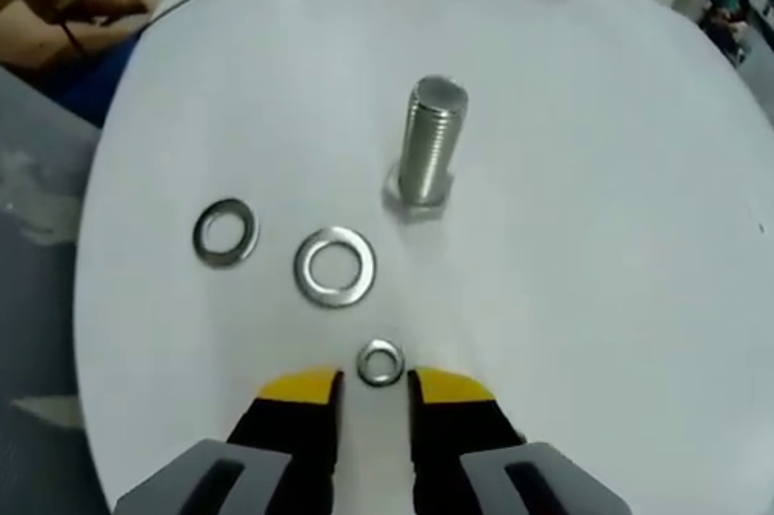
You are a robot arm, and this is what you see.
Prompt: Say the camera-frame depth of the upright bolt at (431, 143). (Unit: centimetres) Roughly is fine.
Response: 11 cm

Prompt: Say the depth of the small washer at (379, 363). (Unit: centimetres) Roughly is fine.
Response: 12 cm

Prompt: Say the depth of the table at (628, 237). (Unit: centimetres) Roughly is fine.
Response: 14 cm

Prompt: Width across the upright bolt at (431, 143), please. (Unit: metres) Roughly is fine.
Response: 0.02 m

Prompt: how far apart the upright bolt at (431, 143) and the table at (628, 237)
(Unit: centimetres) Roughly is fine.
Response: 14 cm

